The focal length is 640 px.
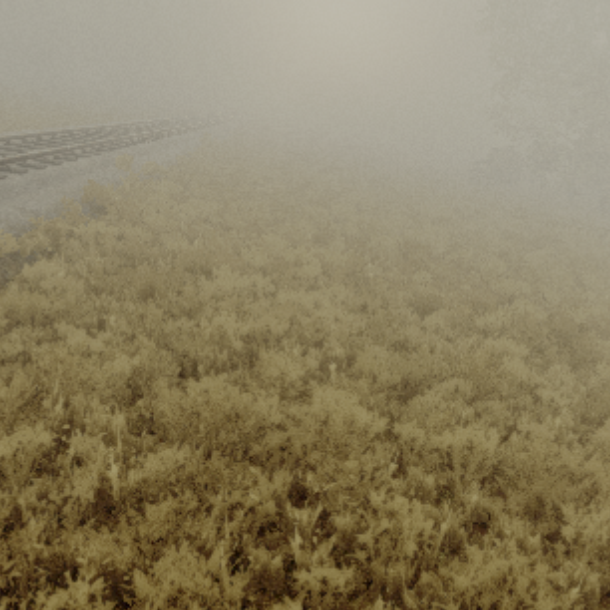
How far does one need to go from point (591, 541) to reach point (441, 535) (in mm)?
1279

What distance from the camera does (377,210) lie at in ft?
66.7

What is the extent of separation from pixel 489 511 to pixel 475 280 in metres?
8.59

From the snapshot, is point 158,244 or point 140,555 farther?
point 158,244

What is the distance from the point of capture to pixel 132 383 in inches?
273

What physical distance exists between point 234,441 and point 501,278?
30.1 ft

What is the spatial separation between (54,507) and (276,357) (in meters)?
2.64

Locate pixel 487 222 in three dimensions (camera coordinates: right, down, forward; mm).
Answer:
(6532, -2936, 21821)

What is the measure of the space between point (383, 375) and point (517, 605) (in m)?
3.12

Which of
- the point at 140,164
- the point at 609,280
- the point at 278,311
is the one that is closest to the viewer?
the point at 278,311

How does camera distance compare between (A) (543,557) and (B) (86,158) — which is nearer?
(A) (543,557)

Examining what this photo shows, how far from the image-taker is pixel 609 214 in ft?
109

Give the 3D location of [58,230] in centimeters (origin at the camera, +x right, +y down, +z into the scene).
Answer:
(-389, -122, 1125)

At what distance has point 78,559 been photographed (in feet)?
13.3

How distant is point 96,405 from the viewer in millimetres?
5723

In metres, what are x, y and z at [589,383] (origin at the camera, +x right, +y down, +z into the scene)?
(3.91, 1.08, 8.22)

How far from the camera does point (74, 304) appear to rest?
8.30m

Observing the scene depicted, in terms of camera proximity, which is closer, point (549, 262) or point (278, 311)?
point (278, 311)

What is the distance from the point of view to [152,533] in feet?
14.1

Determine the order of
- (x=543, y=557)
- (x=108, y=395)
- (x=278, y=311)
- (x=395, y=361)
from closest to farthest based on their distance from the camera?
(x=543, y=557) < (x=108, y=395) < (x=395, y=361) < (x=278, y=311)

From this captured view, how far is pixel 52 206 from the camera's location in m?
12.9

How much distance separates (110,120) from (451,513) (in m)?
33.8
